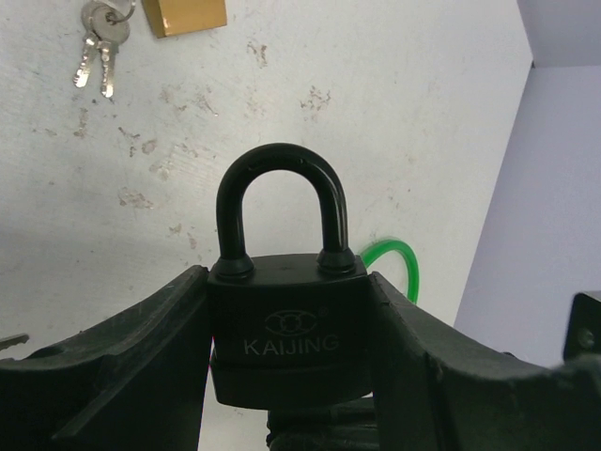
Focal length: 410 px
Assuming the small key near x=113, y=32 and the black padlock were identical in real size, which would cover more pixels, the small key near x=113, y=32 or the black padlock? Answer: the black padlock
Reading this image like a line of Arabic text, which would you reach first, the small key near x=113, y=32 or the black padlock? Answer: the black padlock
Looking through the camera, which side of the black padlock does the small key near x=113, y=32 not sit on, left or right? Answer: right
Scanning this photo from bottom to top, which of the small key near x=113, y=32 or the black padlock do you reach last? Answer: the small key
